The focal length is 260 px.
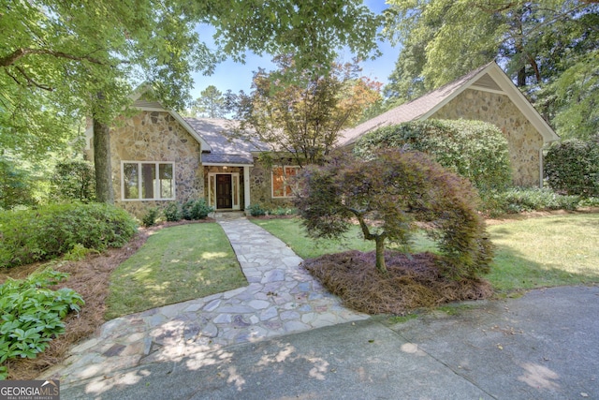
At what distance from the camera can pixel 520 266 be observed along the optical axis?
15.9ft

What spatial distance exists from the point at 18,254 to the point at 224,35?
6.10 metres

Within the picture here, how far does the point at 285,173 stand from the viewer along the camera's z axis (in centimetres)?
1448

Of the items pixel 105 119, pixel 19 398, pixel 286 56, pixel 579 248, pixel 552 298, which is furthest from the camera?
pixel 286 56

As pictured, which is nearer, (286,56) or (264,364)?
(264,364)

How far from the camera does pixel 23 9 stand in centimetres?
447

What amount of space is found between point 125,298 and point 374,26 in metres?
5.71

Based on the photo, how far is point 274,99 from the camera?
10555mm

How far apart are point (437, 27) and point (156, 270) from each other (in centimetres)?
2034

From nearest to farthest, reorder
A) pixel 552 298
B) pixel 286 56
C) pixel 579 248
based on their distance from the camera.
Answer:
pixel 552 298
pixel 579 248
pixel 286 56

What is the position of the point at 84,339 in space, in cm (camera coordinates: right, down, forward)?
(-242, 157, 294)

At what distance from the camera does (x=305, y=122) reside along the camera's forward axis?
10.9 metres

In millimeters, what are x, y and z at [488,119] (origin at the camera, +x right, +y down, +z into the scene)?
(8750, -3735, 12102)

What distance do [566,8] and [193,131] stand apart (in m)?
19.1

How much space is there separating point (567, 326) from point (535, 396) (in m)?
1.62

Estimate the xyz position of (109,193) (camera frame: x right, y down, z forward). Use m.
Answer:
(-6.38, -0.22, 8.73)

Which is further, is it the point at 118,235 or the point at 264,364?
the point at 118,235

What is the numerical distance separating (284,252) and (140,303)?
309 cm

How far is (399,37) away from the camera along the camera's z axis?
14109mm

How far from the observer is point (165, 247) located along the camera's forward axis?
6633 mm

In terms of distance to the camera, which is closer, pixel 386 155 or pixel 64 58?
pixel 386 155

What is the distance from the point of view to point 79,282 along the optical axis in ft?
14.0

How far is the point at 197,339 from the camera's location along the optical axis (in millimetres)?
2938
